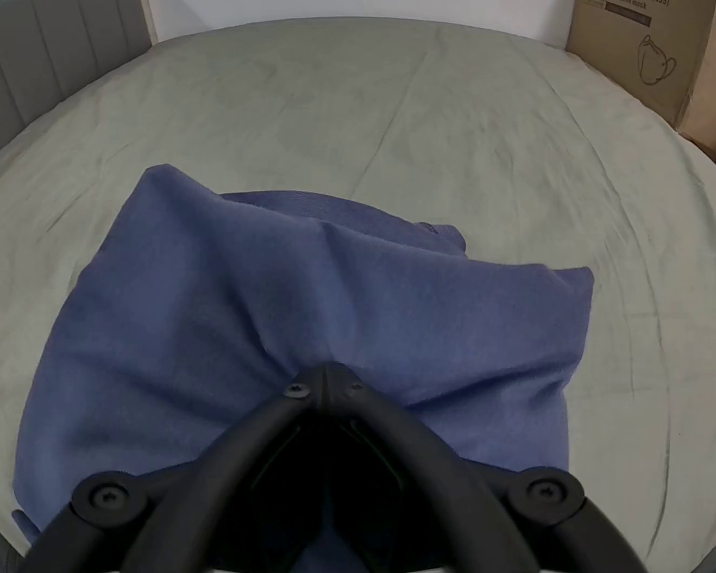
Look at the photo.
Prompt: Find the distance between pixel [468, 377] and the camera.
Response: 119 mm

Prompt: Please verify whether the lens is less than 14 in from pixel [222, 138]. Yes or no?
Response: yes

